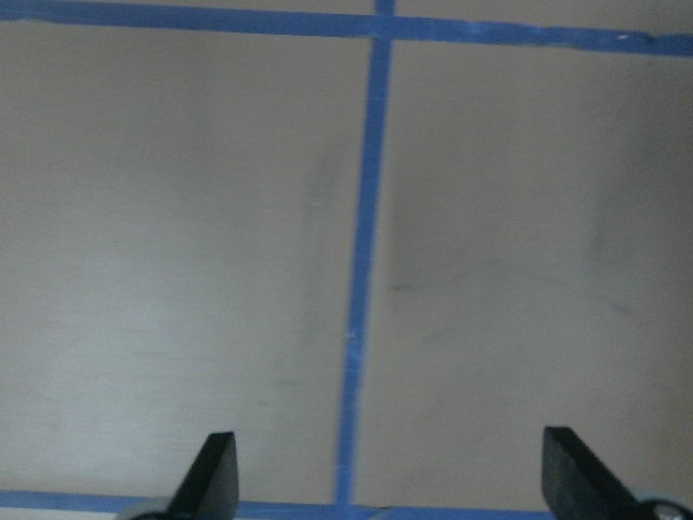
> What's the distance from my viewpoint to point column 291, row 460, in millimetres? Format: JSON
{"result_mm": 257}
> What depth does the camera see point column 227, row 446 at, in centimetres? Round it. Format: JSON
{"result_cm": 14}
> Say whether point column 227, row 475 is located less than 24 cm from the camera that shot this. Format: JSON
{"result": true}
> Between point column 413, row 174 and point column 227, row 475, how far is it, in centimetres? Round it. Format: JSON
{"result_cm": 16}
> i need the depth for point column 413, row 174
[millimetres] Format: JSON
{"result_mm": 238}
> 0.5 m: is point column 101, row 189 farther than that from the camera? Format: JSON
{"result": false}
